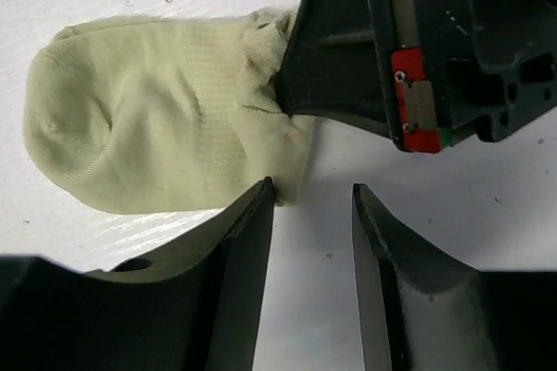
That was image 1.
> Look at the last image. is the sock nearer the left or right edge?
Left
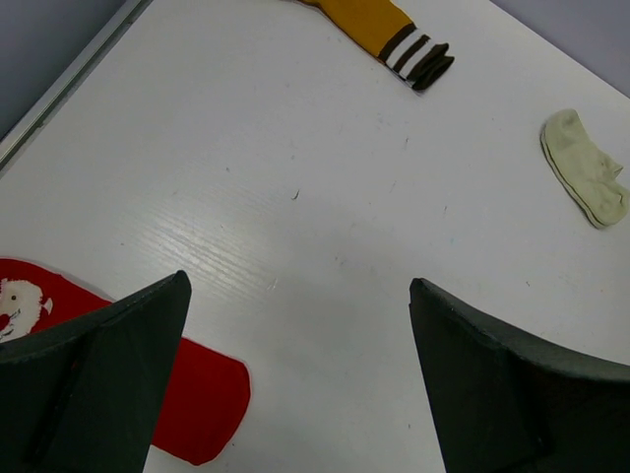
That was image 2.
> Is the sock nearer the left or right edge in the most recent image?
Left
